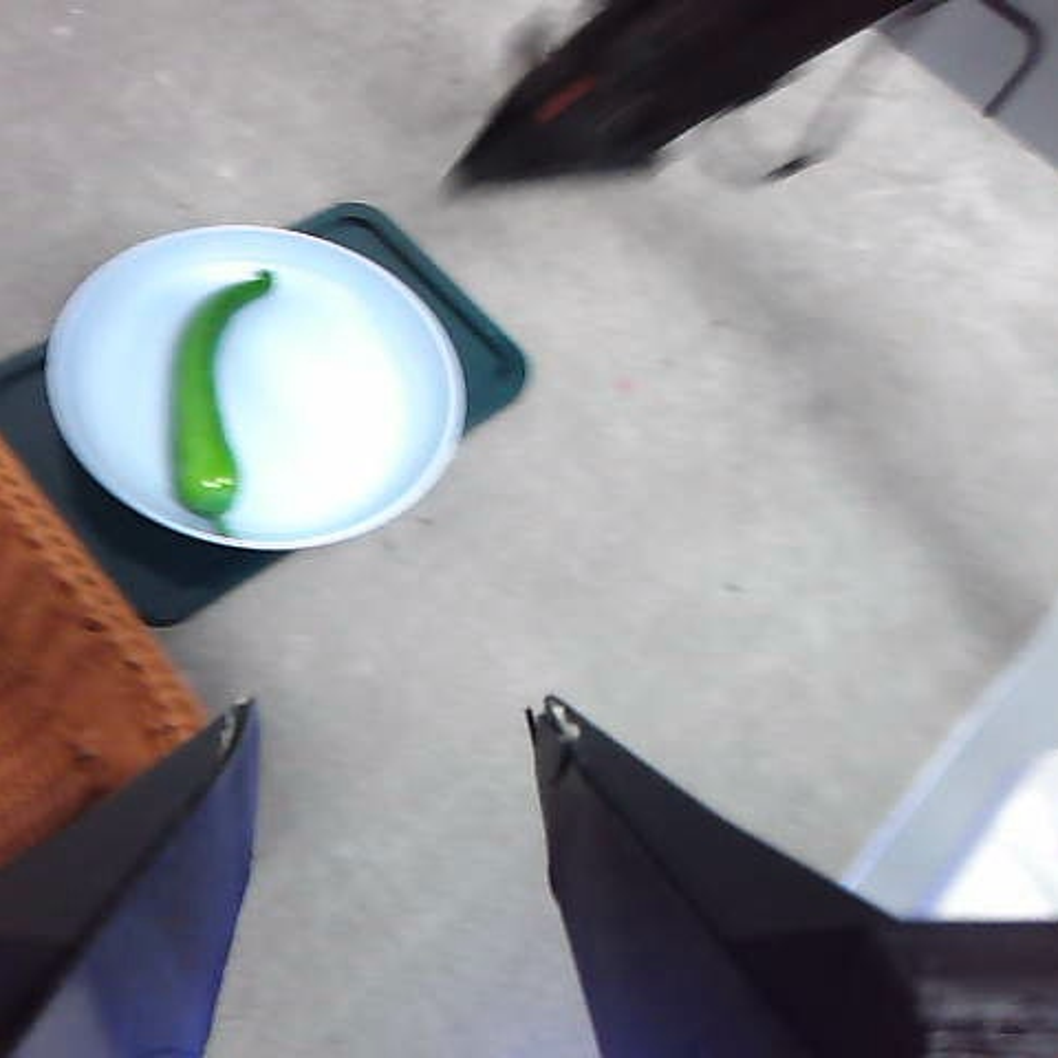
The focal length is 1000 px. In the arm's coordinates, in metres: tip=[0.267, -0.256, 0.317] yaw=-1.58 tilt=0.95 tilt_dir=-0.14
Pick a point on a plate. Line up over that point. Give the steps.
Plate: pixel (338, 419)
Where the gripper would land: (268, 1028)
Gap right in the image ≈ 0.016 m
Gap up in the image ≈ 0.281 m
Image right, in the arm's axes = (cos(yaw), sin(yaw)) = (cos(-1.58), sin(-1.58)) = (-0.009, -1.000)
Image up, in the arm's axes = (-sin(yaw), cos(yaw)) = (1.000, -0.009)
Move = gap right · image right + gap up · image up = 0.016 · (-0.009, -1.000) + 0.281 · (1.000, -0.009) = (0.281, -0.019) m
Target = tip + move = (0.267, -0.256) + (0.281, -0.019) = (0.548, -0.275) m
Distance to move = √(0.281² + (-0.019)²) = 0.282 m
Lined up to begin with (within 0.02 m)? 0.282 ≥ 0.02, so no
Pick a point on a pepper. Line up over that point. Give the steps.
Pepper: pixel (201, 397)
Where the gripper would land: (268, 1028)
Gap right in the image ≈ -0.052 m
Gap up in the image ≈ 0.269 m
Image right, in the arm's axes = (cos(yaw), sin(yaw)) = (cos(-1.58), sin(-1.58)) = (-0.009, -1.000)
Image up, in the arm's axes = (-sin(yaw), cos(yaw)) = (1.000, -0.009)
Move = gap right · image right + gap up · image up = -0.052 · (-0.009, -1.000) + 0.269 · (1.000, -0.009) = (0.269, 0.050) m
Target = tip + move = (0.267, -0.256) + (0.269, 0.050) = (0.536, -0.206) m
Distance to move = √(0.269² + 0.050²) = 0.274 m
Lined up to begin with (within 0.02 m)? 0.274 ≥ 0.02, so no
